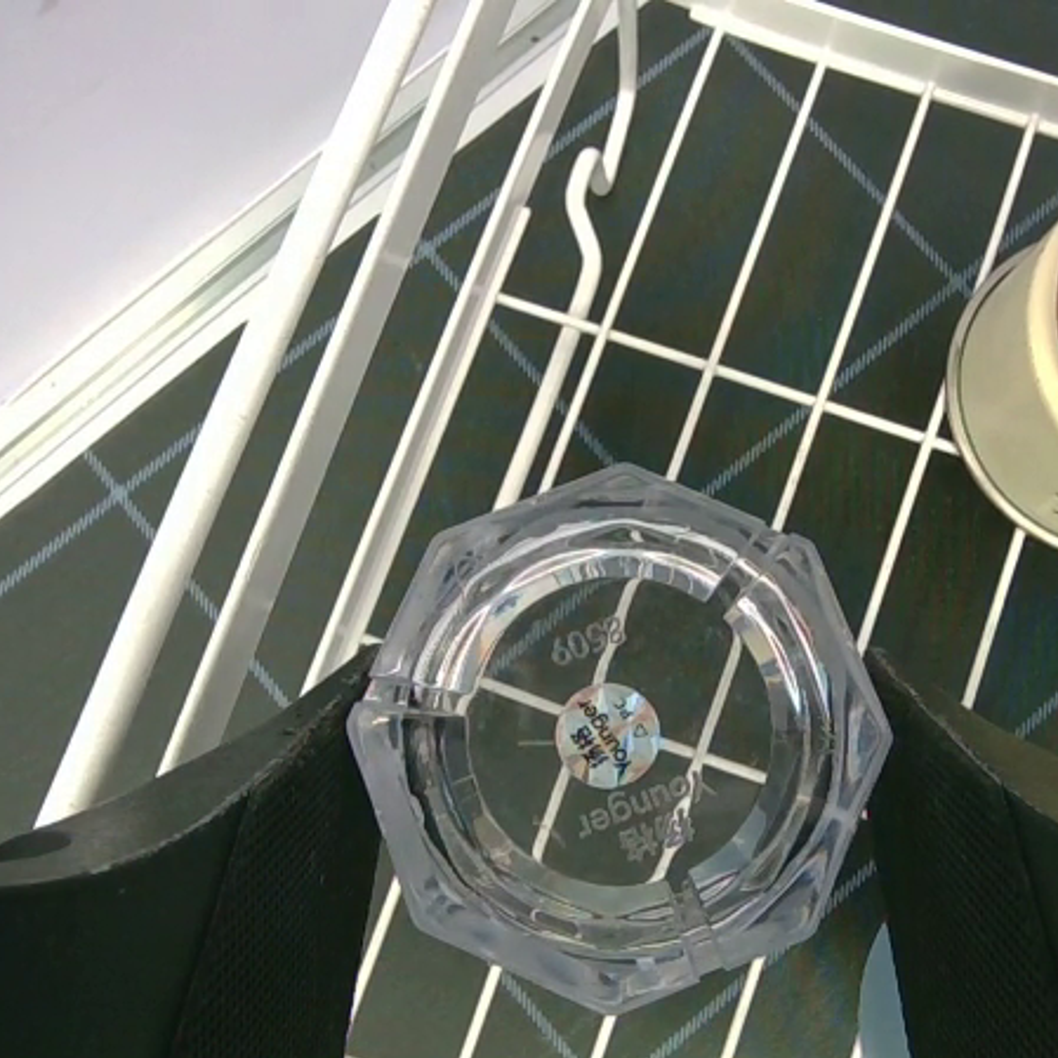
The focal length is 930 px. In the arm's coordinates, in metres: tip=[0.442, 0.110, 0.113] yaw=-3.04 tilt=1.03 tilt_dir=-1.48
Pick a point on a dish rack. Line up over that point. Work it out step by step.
Dish rack: pixel (1035, 104)
Spot straight below the gripper: (627, 684)
Gap right in the image ~ 0.095 m
Gap up in the image ~ 0.135 m
Image right, in the arm's axes = (cos(yaw), sin(yaw)) = (cos(-3.04), sin(-3.04)) = (-0.995, -0.101)
Image up, in the arm's axes = (-sin(yaw), cos(yaw)) = (0.101, -0.995)
Move = gap right * image right + gap up * image up = 0.095 * (-0.995, -0.101) + 0.135 * (0.101, -0.995) = (-0.081, -0.144) m
New position = tip + move = (0.442, 0.110) + (-0.081, -0.144) = (0.361, -0.034) m
Length of the move = sqrt((-0.081)**2 + (-0.144)**2) = 0.165 m
Lined up to begin with (within 0.02 m)? 0.165 >= 0.02, so no
